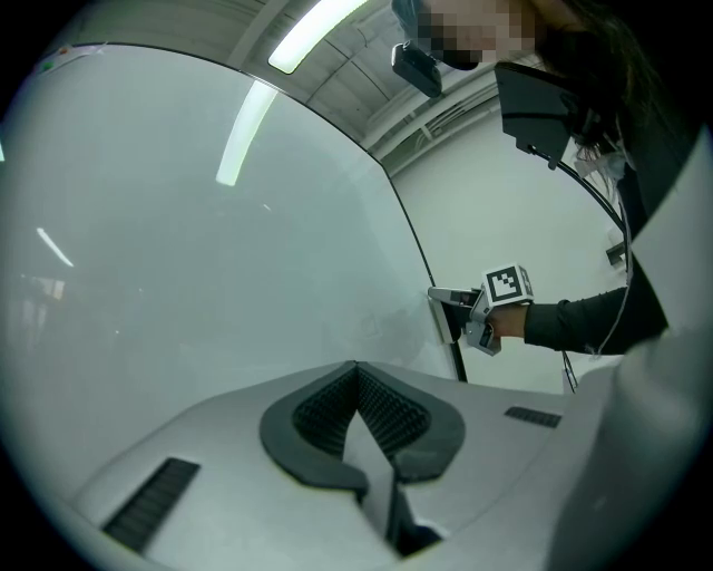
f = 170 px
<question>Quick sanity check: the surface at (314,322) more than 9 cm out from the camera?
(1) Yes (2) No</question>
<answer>1</answer>
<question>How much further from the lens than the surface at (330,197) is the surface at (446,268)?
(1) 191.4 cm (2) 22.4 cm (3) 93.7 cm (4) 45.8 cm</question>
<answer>3</answer>
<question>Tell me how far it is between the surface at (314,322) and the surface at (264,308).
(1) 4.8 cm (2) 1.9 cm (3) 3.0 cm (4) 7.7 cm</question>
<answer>1</answer>
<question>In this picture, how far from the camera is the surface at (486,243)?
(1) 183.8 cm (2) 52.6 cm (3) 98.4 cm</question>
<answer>3</answer>
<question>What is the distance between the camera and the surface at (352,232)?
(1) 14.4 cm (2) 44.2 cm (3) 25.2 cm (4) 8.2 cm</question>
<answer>3</answer>
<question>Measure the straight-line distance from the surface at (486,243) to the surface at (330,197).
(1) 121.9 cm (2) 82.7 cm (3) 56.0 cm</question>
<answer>1</answer>
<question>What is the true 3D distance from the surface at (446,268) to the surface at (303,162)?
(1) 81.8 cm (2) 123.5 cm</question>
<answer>2</answer>
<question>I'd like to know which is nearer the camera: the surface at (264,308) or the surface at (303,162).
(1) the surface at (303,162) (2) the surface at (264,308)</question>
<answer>2</answer>
